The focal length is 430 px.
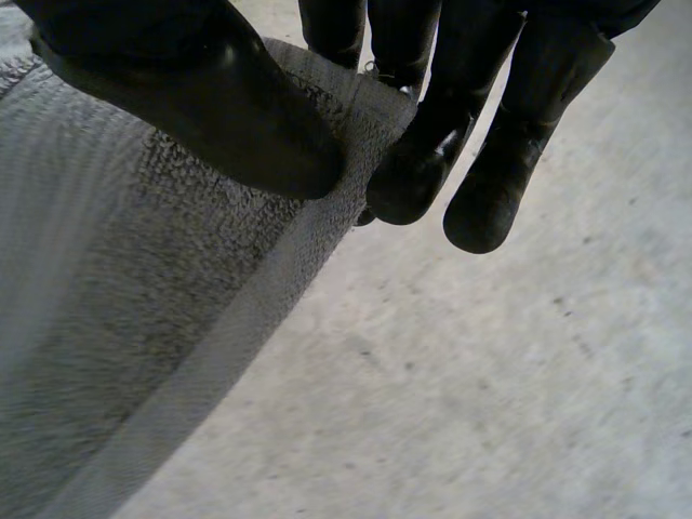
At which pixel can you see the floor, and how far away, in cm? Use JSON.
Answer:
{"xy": [486, 378], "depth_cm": 59.6}

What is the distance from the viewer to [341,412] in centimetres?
56.3

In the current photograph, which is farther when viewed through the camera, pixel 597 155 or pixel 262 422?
pixel 597 155

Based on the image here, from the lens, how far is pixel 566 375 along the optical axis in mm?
610

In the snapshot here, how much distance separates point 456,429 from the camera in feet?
1.86

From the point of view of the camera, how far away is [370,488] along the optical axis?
1.749ft

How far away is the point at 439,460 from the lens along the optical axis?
552 millimetres

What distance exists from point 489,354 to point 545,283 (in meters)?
0.15

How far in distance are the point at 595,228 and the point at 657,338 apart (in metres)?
0.19

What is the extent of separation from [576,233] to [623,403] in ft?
0.88

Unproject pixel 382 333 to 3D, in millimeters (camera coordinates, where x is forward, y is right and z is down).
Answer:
(605, 57, 110)

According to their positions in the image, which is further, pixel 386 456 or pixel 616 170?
pixel 616 170

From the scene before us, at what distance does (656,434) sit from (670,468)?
0.144ft

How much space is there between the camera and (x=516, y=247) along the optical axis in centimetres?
67.8

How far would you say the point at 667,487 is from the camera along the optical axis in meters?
0.57

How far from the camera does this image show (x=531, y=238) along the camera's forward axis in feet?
2.24

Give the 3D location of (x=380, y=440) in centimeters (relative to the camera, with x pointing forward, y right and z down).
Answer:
(55.4, 4.9, 24.1)
